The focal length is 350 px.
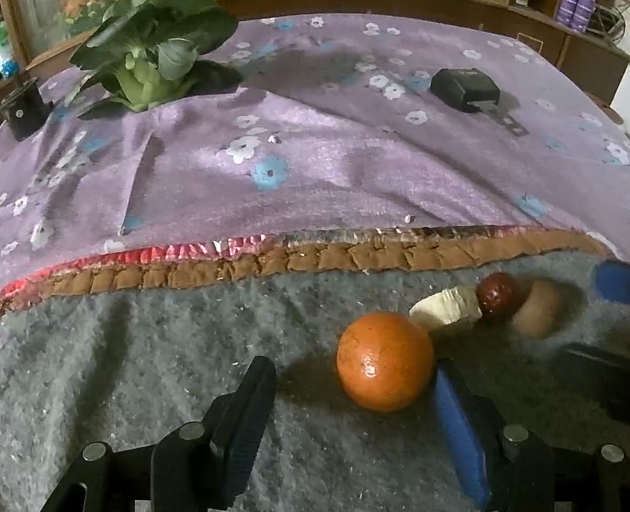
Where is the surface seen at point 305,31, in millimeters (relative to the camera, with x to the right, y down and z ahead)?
(-20, -299, 393)

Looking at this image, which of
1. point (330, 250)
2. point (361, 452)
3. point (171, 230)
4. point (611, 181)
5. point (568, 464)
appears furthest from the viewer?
point (611, 181)

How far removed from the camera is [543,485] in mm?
47

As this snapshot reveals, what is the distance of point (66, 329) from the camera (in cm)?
13.7

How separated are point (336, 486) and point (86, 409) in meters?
0.109

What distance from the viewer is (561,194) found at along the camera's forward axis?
194mm

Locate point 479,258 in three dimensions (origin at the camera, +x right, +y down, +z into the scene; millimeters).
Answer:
(76, 0, 148)

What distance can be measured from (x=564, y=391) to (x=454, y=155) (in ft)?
0.541

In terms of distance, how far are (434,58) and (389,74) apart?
0.094 meters

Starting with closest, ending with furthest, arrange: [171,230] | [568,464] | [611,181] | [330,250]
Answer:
1. [568,464]
2. [330,250]
3. [171,230]
4. [611,181]

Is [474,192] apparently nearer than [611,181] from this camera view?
Yes

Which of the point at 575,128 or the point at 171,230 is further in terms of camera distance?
the point at 575,128

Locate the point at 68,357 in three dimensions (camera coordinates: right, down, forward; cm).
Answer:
(-11.7, 4.4, 12.8)

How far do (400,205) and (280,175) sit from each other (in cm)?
7.1

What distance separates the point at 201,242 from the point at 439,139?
0.572 feet

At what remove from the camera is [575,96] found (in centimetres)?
29.5

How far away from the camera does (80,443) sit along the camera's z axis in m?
0.106

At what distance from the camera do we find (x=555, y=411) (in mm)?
108

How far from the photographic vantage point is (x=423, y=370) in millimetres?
101

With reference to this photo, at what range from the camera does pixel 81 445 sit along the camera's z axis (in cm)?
10.6

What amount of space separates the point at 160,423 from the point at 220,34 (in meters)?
0.289

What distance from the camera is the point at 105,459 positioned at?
0.202ft

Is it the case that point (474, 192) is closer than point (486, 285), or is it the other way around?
point (486, 285)
